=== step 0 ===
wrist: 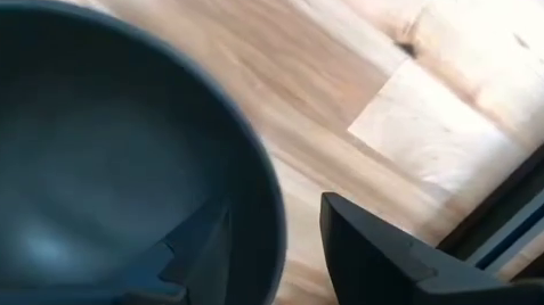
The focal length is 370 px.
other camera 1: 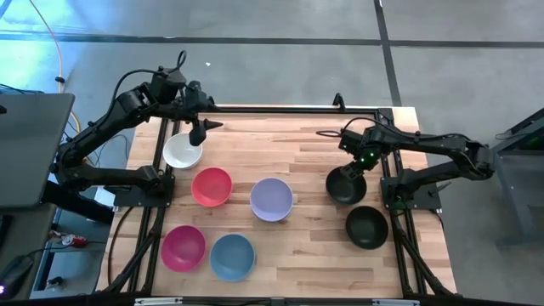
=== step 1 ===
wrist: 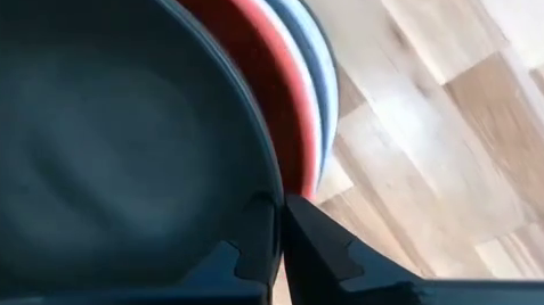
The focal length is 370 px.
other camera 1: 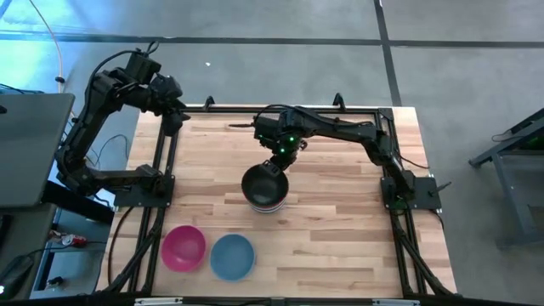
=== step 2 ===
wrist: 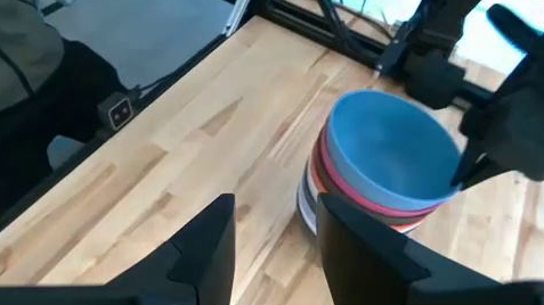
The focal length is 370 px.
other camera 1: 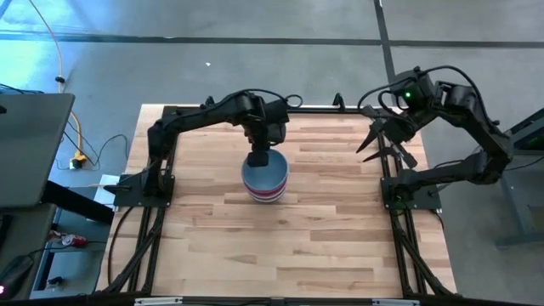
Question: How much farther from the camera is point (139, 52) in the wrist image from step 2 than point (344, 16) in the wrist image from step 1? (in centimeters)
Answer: 166.5cm.

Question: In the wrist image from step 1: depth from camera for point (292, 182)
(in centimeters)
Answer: 13.7cm.

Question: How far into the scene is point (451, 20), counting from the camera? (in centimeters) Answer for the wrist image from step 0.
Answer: 17.7cm.

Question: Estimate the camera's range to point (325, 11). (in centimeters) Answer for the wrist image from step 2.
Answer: 77.0cm.

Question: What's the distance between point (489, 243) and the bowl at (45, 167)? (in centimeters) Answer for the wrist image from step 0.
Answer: 22.4cm.

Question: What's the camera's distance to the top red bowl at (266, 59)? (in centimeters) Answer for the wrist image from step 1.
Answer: 12.3cm.

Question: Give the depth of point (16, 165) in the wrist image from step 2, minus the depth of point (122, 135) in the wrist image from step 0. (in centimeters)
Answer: 65.2cm.

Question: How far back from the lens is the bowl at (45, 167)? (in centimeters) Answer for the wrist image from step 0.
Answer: 15.9cm.

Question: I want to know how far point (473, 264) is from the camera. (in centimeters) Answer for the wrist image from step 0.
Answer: 20.8cm.

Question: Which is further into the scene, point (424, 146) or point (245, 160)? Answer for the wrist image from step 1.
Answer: Point (424, 146).

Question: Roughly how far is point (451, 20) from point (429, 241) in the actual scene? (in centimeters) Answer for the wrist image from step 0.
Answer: 12.2cm.

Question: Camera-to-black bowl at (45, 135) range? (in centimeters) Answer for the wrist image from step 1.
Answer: 13.9cm.

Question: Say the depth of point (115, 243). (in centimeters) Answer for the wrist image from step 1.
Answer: 15.2cm.

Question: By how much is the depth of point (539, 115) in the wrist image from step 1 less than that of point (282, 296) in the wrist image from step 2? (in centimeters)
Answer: 24.5cm.

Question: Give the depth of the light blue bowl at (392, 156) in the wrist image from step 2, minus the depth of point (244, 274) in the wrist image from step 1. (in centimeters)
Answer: 40.0cm.

